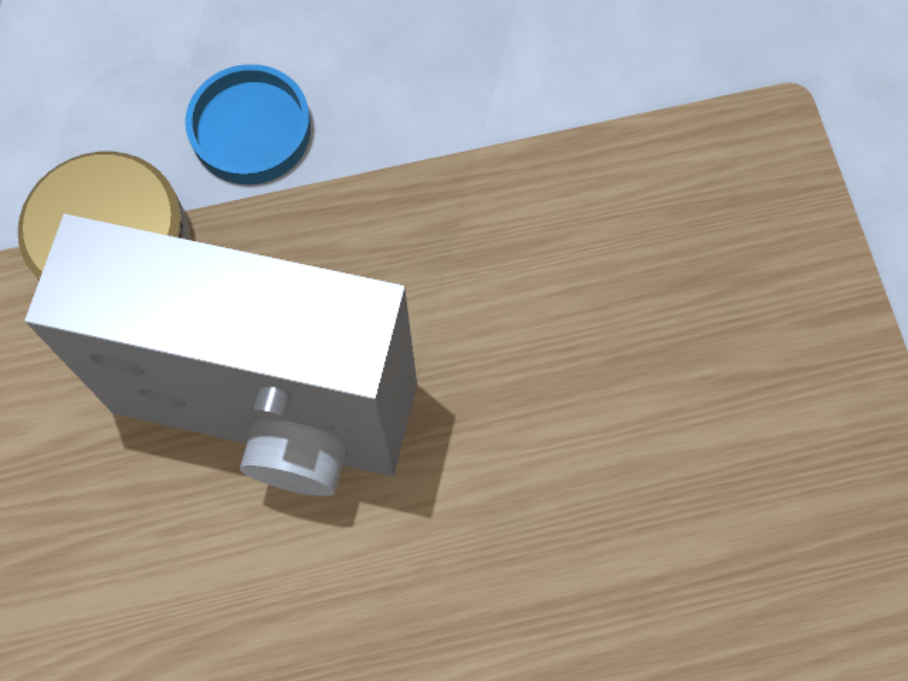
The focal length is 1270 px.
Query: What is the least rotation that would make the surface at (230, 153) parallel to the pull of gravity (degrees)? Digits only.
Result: 90
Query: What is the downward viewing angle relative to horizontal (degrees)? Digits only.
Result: 71
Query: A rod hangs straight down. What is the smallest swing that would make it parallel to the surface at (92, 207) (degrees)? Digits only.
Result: 90
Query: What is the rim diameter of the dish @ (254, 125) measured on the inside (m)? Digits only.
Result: 0.061
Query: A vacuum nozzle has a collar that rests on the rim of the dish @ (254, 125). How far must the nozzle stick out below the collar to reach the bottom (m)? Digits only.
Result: 0.012
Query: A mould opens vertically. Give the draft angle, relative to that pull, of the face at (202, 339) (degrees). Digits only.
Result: 90
